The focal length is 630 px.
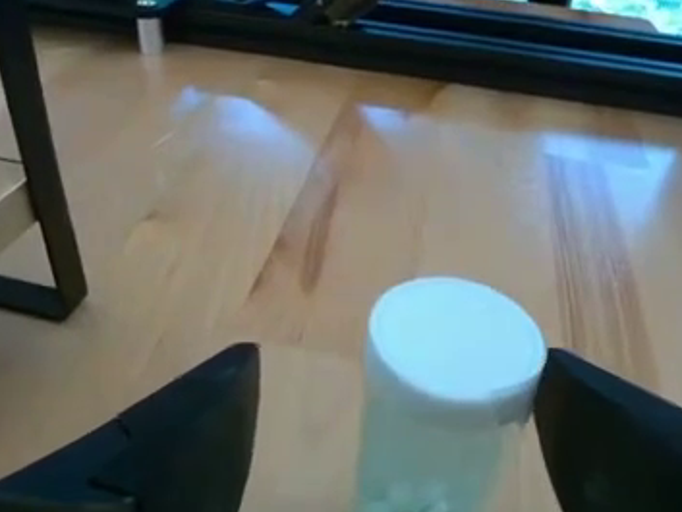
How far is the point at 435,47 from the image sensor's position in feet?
1.070

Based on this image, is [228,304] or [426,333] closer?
[426,333]

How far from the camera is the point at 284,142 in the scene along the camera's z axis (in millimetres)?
270

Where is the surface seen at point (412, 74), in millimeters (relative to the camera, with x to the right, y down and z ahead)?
(38, -97, 336)

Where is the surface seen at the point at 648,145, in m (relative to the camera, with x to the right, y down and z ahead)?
(0.145, -0.052, 0.294)

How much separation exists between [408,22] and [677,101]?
15.1 centimetres

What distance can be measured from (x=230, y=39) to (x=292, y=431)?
256 mm

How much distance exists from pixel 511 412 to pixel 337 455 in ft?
0.220

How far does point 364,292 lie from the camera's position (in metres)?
0.194

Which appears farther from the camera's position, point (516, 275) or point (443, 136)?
point (443, 136)

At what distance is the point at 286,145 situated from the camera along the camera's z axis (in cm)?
26.7

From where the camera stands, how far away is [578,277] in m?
0.208

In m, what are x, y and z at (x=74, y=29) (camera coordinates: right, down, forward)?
(-0.151, -0.128, 0.355)

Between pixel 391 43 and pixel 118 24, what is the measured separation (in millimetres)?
149

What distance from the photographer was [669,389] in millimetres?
171

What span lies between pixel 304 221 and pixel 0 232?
0.340 ft

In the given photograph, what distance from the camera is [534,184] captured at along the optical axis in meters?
0.257

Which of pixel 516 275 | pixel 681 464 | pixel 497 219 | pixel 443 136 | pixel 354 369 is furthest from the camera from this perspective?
pixel 443 136

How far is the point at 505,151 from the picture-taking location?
0.277 m

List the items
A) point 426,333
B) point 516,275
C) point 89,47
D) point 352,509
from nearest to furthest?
point 426,333 < point 352,509 < point 516,275 < point 89,47

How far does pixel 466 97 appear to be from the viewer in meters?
0.323

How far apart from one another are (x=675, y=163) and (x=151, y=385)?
248 millimetres

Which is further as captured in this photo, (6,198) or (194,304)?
(194,304)
